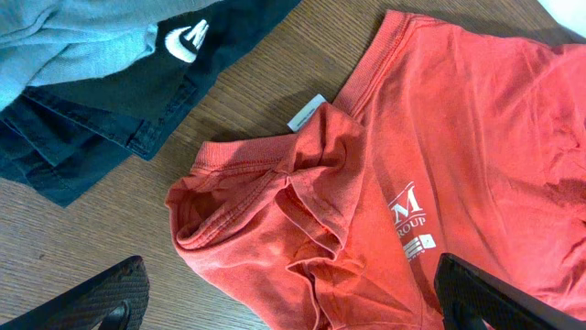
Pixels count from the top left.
Which one, the dark garment near (68, 140) or the white chest logo near (179, 51), is closer to the gripper's fingertips?
white chest logo
Determine which of the grey garment near (71, 40) and the T-shirt near (428, 169) is farther from the gripper's fingertips and name it.
T-shirt
